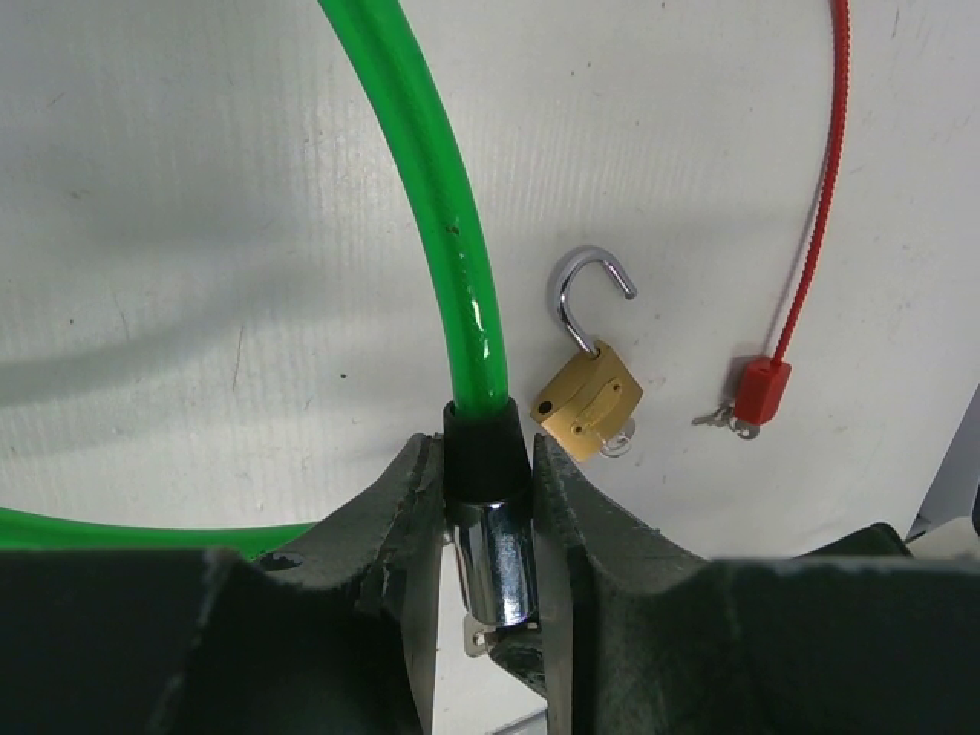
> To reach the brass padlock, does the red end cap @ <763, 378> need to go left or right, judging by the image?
left
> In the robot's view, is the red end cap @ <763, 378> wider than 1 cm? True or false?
true
